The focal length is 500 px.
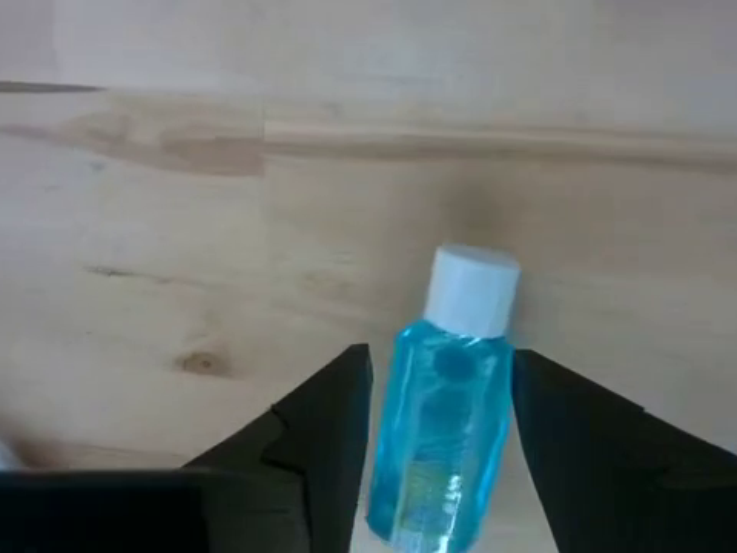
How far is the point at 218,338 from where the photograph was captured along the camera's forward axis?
0.531 feet

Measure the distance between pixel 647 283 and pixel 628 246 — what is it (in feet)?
0.039

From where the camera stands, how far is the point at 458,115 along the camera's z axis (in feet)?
0.442

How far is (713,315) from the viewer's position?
13.3 cm

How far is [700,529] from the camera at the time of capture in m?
0.048

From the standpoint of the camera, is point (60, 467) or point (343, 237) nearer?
point (343, 237)

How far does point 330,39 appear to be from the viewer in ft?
0.448

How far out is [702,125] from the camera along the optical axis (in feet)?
0.408

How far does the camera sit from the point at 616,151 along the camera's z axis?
0.129 metres

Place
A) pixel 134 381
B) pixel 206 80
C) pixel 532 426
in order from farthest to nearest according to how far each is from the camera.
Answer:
pixel 134 381
pixel 206 80
pixel 532 426

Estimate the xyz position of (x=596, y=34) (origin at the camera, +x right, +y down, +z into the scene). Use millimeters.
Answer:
(59, -62, 124)

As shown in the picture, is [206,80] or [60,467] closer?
[206,80]

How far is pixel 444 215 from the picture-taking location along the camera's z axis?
14.1 cm

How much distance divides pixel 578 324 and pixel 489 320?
3.7cm

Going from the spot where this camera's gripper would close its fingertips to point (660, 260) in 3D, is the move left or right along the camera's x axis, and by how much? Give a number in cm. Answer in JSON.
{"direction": "right", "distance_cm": 6.5}

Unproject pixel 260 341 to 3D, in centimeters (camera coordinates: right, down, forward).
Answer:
(-3.4, 2.1, 15.9)

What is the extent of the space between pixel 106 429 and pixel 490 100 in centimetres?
16.6

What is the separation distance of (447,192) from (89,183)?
0.361ft

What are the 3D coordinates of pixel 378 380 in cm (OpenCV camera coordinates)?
(0.3, 3.2, 15.5)

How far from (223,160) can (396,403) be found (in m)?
0.086

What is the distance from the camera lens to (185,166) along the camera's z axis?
0.152m

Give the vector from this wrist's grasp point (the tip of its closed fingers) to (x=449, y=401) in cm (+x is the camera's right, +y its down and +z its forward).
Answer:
(0.4, 1.1, 1.4)

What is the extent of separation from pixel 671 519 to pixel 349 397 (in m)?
0.047

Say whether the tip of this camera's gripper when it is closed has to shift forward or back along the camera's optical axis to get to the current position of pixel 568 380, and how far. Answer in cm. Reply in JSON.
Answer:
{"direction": "back", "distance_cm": 2.3}

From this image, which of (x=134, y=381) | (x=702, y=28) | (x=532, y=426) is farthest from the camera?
(x=134, y=381)

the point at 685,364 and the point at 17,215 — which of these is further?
the point at 17,215

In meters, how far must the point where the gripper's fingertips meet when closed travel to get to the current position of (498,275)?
0.028
